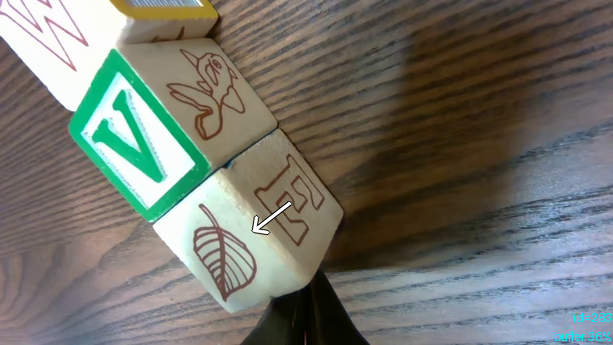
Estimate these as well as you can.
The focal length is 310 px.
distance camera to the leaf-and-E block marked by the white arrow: 64 mm
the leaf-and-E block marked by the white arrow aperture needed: 40 mm
